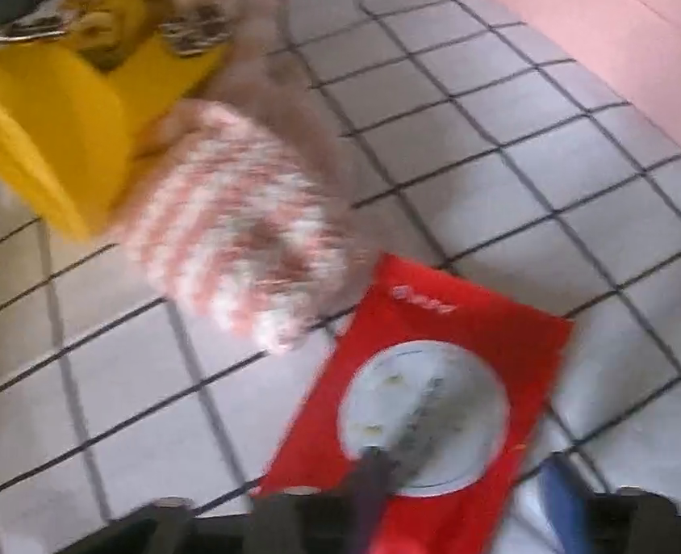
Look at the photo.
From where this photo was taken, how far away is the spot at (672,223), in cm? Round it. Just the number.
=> 22
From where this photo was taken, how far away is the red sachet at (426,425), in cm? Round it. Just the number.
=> 18
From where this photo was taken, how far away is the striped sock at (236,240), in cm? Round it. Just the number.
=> 20
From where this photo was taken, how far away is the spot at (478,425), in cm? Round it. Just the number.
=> 18
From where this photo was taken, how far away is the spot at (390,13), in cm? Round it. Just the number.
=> 31
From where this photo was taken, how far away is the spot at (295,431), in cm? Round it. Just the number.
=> 19
